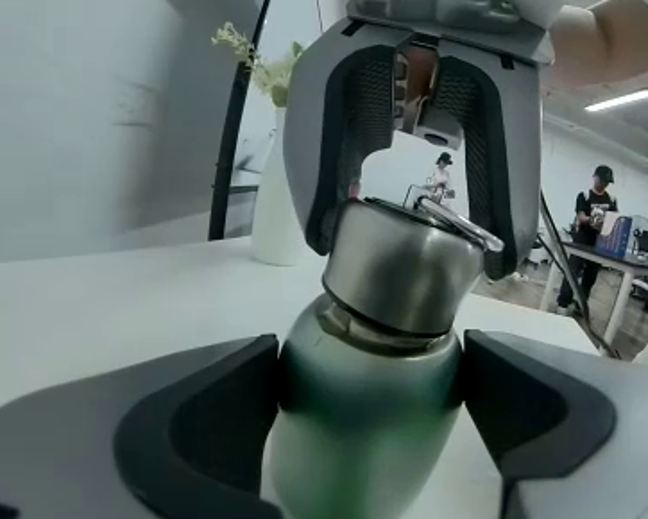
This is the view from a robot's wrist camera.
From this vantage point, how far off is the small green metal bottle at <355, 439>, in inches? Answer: It's about 3.7 in away.
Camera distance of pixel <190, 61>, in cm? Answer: Around 76.0 cm.
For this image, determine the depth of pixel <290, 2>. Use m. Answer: I'd estimate 0.663 m.
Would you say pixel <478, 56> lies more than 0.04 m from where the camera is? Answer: yes
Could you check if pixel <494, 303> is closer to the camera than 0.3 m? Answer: no
